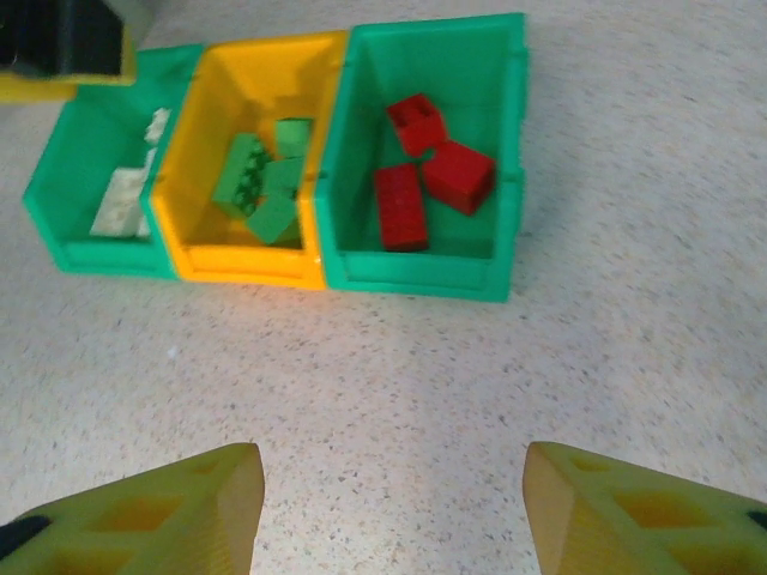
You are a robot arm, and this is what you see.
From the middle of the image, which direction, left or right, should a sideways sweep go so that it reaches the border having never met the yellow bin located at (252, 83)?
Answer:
Right.
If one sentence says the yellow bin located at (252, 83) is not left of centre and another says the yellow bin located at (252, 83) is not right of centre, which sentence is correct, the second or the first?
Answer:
The second.
